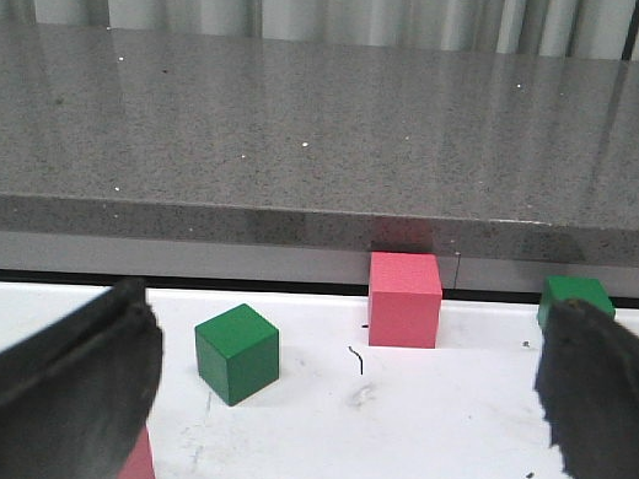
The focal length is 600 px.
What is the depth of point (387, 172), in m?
0.631
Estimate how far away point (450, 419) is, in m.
0.464
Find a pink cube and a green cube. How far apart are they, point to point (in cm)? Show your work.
Pink cube: pixel (404, 289), depth ≈ 50.9 cm
Green cube: pixel (237, 344), depth ≈ 45.4 cm
Difference across the image ≈ 13.4 cm
Depth difference = 50.9 - 45.4 = 5.5 cm
Straight-line distance = √(difference across the image² + depth difference²) = √(13.4² + 5.5²) = 14.5 cm
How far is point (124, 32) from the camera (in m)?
1.077
